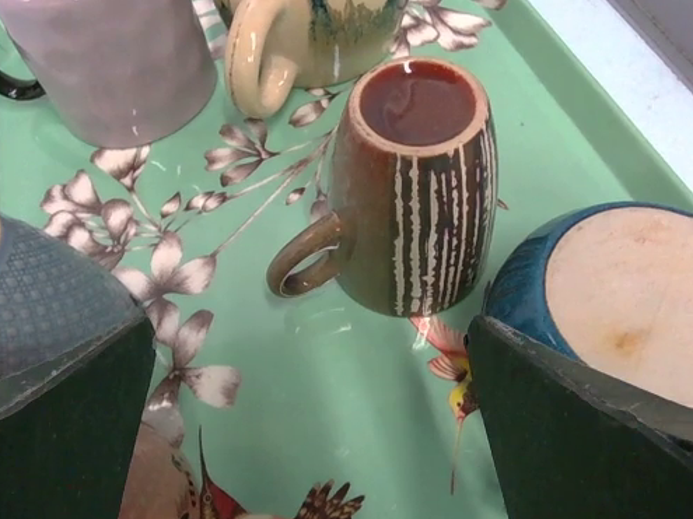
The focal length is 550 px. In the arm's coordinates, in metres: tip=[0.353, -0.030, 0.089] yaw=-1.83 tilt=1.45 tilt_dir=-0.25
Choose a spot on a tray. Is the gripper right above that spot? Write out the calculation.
Tray: pixel (335, 378)
Spot straight below the gripper: (335, 409)
Error right in the picture ≈ 0.001 m
Error up in the picture ≈ 0.012 m
Picture right, in the arm's axes = (cos(yaw), sin(yaw)) = (cos(-1.83), sin(-1.83)) = (-0.256, -0.967)
Picture up, in the arm's axes = (-sin(yaw), cos(yaw)) = (0.967, -0.256)
Move = error right · picture right + error up · picture up = 0.001 · (-0.256, -0.967) + 0.012 · (0.967, -0.256) = (0.011, -0.004) m
New position = tip + move = (0.353, -0.030) + (0.011, -0.004) = (0.364, -0.034) m
Distance to move = √(0.011² + (-0.004)²) = 0.012 m
Lined up (within 0.02 m)? 0.012 < 0.02, so yes
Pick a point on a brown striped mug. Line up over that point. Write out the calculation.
Brown striped mug: pixel (412, 196)
Spot straight below the gripper: (335, 409)
Error right in the picture ≈ 0.032 m
Error up in the picture ≈ 0.040 m
Picture right, in the arm's axes = (cos(yaw), sin(yaw)) = (cos(-1.83), sin(-1.83)) = (-0.256, -0.967)
Picture up, in the arm's axes = (-sin(yaw), cos(yaw)) = (0.967, -0.256)
Move = error right · picture right + error up · picture up = 0.032 · (-0.256, -0.967) + 0.040 · (0.967, -0.256) = (0.030, -0.041) m
New position = tip + move = (0.353, -0.030) + (0.030, -0.041) = (0.383, -0.071) m
Distance to move = √(0.030² + (-0.041)²) = 0.051 m
Already lined up (within 0.02 m)? 0.051 ≥ 0.02, so no
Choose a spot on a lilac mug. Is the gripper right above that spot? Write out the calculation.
Lilac mug: pixel (102, 28)
Spot straight below the gripper: (335, 409)
Error right in the picture ≈ -0.087 m
Error up in the picture ≈ 0.145 m
Picture right, in the arm's axes = (cos(yaw), sin(yaw)) = (cos(-1.83), sin(-1.83)) = (-0.256, -0.967)
Picture up, in the arm's axes = (-sin(yaw), cos(yaw)) = (0.967, -0.256)
Move = error right · picture right + error up · picture up = -0.087 · (-0.256, -0.967) + 0.145 · (0.967, -0.256) = (0.162, 0.047) m
New position = tip + move = (0.353, -0.030) + (0.162, 0.047) = (0.515, 0.017) m
Distance to move = √(0.162² + 0.047²) = 0.169 m
Lined up (within 0.02 m)? 0.169 ≥ 0.02, so no
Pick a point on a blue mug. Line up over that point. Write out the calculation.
Blue mug: pixel (643, 301)
Spot straight below the gripper: (335, 409)
Error right in the picture ≈ 0.092 m
Error up in the picture ≈ 0.007 m
Picture right, in the arm's axes = (cos(yaw), sin(yaw)) = (cos(-1.83), sin(-1.83)) = (-0.256, -0.967)
Picture up, in the arm's axes = (-sin(yaw), cos(yaw)) = (0.967, -0.256)
Move = error right · picture right + error up · picture up = 0.092 · (-0.256, -0.967) + 0.007 · (0.967, -0.256) = (-0.017, -0.091) m
New position = tip + move = (0.353, -0.030) + (-0.017, -0.091) = (0.336, -0.121) m
Distance to move = √((-0.017)² + (-0.091)²) = 0.093 m
Already lined up (within 0.02 m)? 0.093 ≥ 0.02, so no
